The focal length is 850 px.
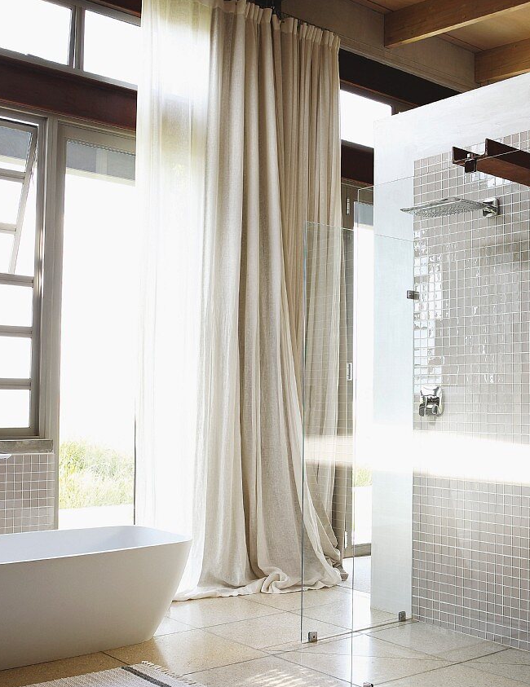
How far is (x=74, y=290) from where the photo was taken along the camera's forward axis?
4636 mm

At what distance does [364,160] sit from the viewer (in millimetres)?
5896

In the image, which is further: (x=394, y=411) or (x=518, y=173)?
(x=394, y=411)

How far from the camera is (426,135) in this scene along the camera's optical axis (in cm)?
424

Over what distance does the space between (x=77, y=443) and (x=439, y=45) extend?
3.97 m

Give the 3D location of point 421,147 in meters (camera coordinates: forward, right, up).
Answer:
(4.26, 0.78, 0.99)

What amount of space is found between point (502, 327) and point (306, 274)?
1080mm

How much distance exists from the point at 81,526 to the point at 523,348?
273 centimetres

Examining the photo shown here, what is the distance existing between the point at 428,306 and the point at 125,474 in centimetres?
226

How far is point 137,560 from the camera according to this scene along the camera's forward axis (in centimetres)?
352

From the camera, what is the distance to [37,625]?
333 centimetres

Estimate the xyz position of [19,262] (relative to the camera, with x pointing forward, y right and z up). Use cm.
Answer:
(447, -128, 42)

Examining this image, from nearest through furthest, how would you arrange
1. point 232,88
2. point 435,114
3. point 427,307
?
point 427,307, point 435,114, point 232,88

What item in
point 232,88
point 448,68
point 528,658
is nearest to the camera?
point 528,658

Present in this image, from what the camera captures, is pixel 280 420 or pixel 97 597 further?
pixel 280 420

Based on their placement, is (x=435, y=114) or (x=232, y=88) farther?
(x=232, y=88)

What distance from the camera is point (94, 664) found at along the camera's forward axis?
11.1ft

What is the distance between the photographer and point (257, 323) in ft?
16.2

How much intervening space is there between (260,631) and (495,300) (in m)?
1.98

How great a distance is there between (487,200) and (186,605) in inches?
104

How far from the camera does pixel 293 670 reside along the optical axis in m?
3.37

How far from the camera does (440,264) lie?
3.13 m

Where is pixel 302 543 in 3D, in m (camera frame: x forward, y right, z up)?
(3.78, 0.17, -0.90)
